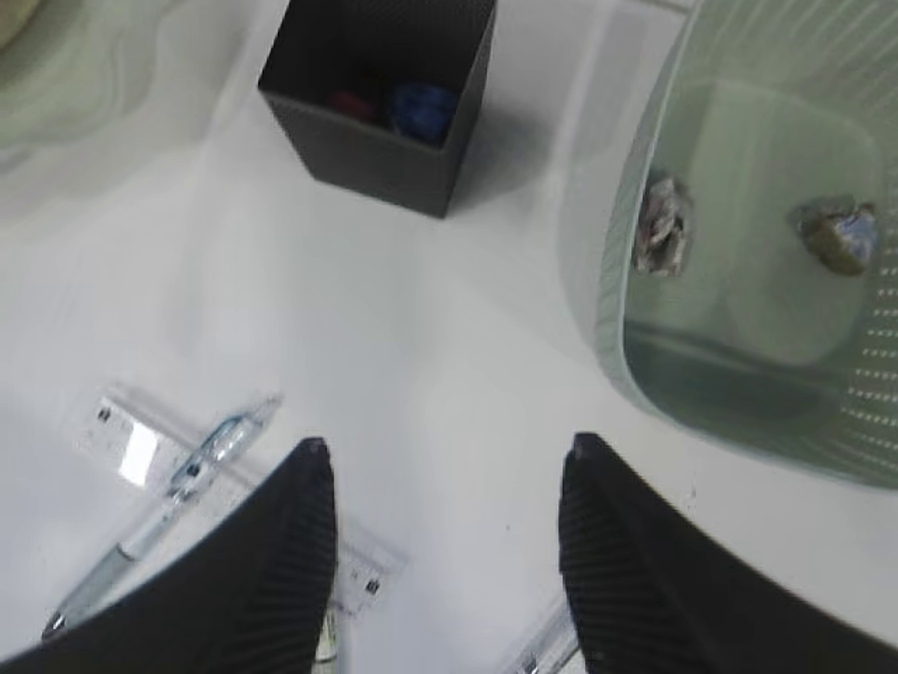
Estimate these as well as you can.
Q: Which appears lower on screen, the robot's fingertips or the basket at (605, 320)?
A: The robot's fingertips
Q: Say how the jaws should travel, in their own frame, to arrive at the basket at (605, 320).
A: Right: 6.8 centimetres, then down: 4.7 centimetres, then forward: 15.3 centimetres
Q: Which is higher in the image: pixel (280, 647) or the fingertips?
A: The fingertips
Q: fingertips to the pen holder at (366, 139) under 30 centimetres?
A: Yes
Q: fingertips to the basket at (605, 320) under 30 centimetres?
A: Yes
